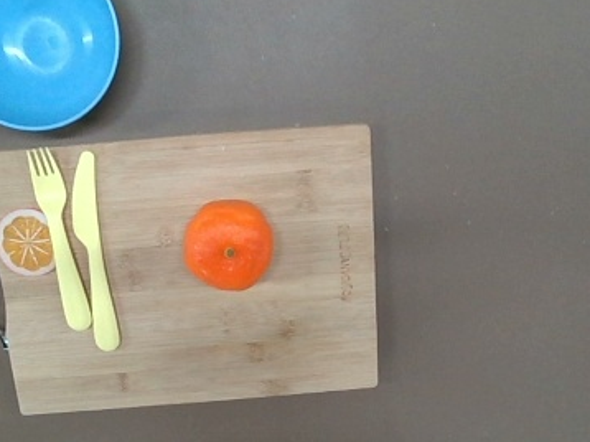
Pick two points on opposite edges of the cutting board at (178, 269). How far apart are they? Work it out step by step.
Actual size: about 32.6 cm
Endpoints: (0, 283), (373, 255)
Size in pixels = sqrt((373 - 0)^2 + (283 - 255)^2) = 374 px
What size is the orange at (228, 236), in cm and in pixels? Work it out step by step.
Actual size: about 7.1 cm
Endpoints: (228, 200), (228, 289)
Size in pixels = 289 - 200 = 89 px
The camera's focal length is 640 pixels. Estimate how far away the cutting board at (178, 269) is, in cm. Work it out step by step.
Depth = focal length * actual size / size in pixels = 640 * 32.6 / 374 = 55.8 cm
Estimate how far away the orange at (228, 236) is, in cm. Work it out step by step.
Depth = focal length * actual size / size in pixels = 640 * 7.1 / 89 = 51.1 cm
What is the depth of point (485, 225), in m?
0.571
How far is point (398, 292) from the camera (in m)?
0.583
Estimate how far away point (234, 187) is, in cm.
54.1
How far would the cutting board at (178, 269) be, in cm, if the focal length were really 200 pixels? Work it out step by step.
Depth = focal length * actual size / size in pixels = 200 * 32.6 / 374 = 17.4 cm
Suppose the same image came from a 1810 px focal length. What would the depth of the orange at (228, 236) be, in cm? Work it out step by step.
Depth = focal length * actual size / size in pixels = 1810 * 7.1 / 89 = 144.4 cm
